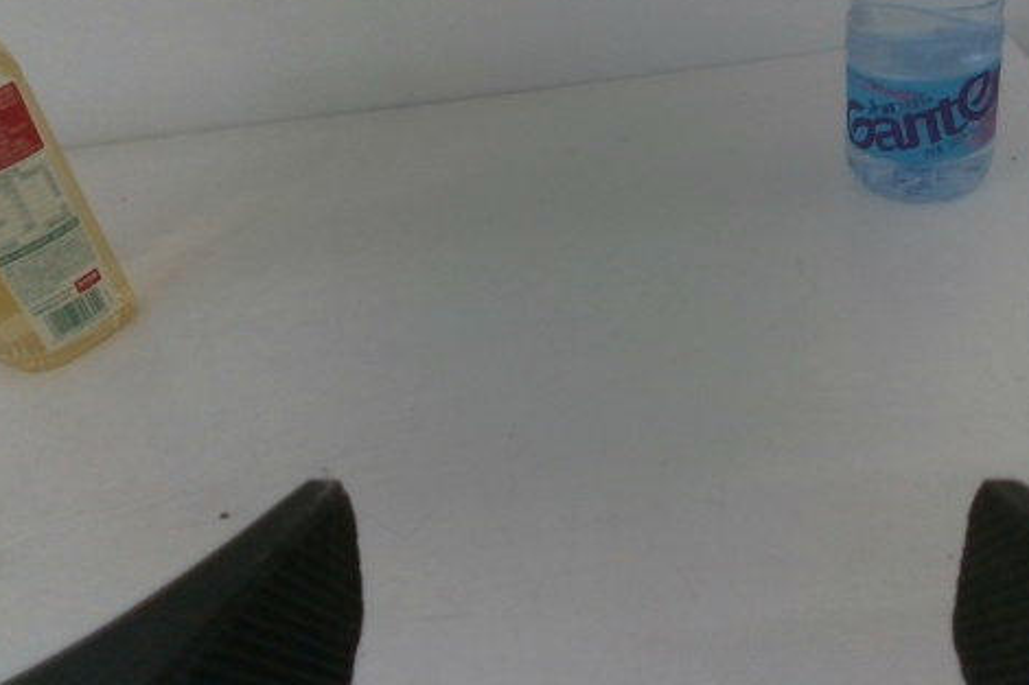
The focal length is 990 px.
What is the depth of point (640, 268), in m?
0.437
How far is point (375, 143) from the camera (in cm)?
58.6
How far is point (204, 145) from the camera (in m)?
0.613
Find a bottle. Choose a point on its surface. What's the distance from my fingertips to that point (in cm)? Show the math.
Where the fingertips would meet: pixel (653, 563), depth: about 11.9 cm
Bottle: pixel (925, 27), depth: about 41.0 cm
Forward = object depth - fingertip depth = 41.0 - 11.9 = 29.1 cm
Right of the fingertips: about 13.0 cm
Down from the fingertips: about -14.3 cm
Straight-line distance = sqrt(forward^2 + right^2 + down^2) = sqrt(29.1^2 + 13.0^2 + (-14.3)^2) = 34.9 cm
